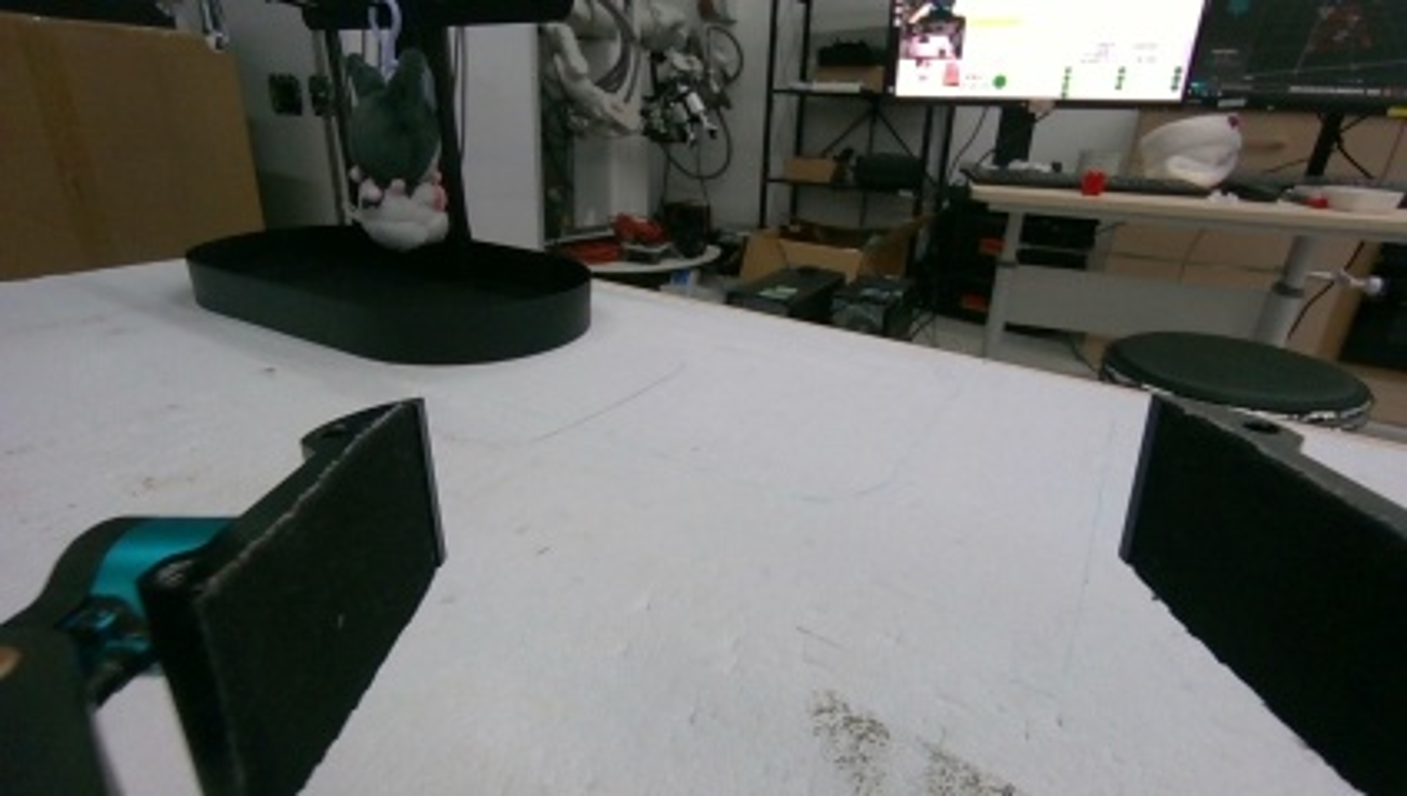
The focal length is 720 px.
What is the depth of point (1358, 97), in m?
1.339
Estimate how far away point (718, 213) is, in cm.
343.1
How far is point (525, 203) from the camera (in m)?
2.645
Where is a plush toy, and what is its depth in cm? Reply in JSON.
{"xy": [393, 124], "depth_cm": 45.9}
